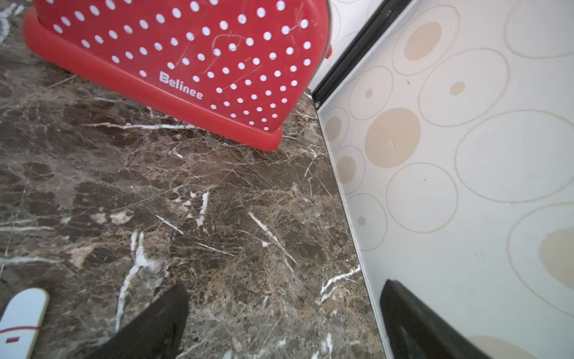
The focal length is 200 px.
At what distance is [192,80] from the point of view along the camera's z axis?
0.696 feet

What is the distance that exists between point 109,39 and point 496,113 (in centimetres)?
44.5

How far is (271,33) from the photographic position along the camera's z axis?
0.180 metres

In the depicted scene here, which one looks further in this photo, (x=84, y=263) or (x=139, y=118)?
(x=139, y=118)

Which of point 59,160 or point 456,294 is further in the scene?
point 456,294

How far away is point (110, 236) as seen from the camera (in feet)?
0.564

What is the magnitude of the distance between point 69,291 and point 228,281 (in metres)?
0.118

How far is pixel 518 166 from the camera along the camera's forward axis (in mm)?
239

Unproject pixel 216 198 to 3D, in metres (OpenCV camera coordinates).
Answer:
(-0.082, 0.022, 0.239)

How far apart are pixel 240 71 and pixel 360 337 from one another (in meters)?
0.328

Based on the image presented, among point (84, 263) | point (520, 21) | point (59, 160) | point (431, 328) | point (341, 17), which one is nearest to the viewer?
point (431, 328)

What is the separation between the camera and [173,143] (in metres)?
0.241

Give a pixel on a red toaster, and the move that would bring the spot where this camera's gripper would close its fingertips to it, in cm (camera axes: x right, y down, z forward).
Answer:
(186,56), offset (-9.6, -16.0, 9.8)

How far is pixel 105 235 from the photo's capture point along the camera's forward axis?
0.560 ft

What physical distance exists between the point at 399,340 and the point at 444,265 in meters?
0.275

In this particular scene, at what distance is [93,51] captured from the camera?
0.633 ft

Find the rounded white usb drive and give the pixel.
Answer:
[21, 320]

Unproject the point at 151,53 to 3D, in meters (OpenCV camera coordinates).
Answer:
(-0.129, -0.112, 0.191)

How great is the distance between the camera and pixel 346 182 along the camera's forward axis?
44.5 centimetres
